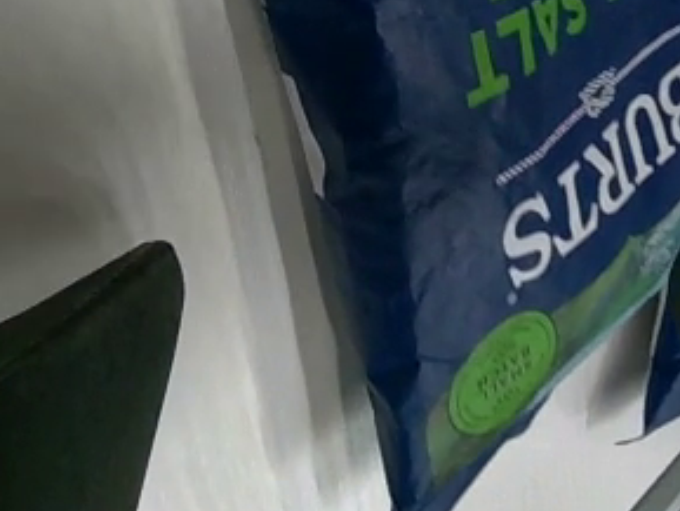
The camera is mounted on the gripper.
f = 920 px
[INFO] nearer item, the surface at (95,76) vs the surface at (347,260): the surface at (95,76)
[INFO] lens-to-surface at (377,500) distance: 9.2 in
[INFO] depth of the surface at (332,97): 6.0 in
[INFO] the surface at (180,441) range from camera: 7.2 in
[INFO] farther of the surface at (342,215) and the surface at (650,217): the surface at (650,217)
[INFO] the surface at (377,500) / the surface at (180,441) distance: 2.7 in
